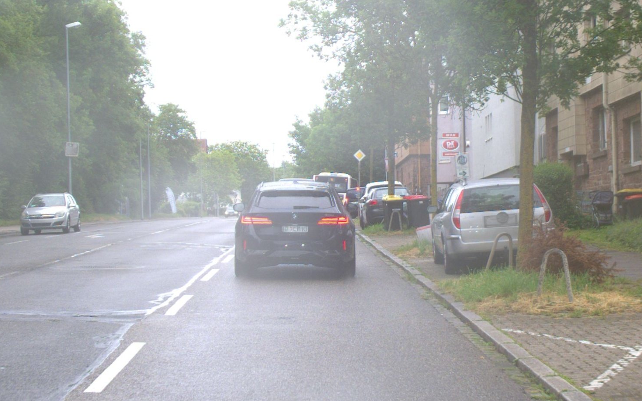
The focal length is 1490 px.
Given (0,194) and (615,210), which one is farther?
(0,194)

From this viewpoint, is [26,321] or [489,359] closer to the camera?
[489,359]

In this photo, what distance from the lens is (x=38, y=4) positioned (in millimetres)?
77096

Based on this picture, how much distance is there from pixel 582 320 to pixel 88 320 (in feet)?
17.1

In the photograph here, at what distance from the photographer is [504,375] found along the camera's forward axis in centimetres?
1176

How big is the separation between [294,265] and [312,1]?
88.9 feet

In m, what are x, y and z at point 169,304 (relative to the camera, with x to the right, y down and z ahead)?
(-1.84, 1.26, 18.01)

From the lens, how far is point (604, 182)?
132ft

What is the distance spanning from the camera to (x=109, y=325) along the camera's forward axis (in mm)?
15050

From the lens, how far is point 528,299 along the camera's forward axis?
54.8ft

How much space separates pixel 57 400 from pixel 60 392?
1.55 feet

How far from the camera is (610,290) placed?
17305 millimetres

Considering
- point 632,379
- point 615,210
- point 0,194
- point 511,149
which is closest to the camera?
point 632,379

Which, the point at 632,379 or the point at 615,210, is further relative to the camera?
the point at 615,210

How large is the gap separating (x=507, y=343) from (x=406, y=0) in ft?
56.0

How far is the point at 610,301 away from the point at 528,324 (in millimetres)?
1380

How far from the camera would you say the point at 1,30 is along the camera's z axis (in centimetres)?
5931

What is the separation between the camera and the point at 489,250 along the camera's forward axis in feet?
75.1

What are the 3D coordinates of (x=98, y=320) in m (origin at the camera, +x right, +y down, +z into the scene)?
(-2.38, 1.28, 15.92)

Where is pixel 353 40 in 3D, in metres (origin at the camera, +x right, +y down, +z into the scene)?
(1.00, -4.94, 46.16)

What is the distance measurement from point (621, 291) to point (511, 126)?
39728 millimetres

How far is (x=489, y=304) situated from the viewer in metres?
17.1

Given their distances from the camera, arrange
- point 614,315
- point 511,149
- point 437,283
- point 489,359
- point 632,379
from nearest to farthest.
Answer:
point 632,379, point 489,359, point 614,315, point 437,283, point 511,149
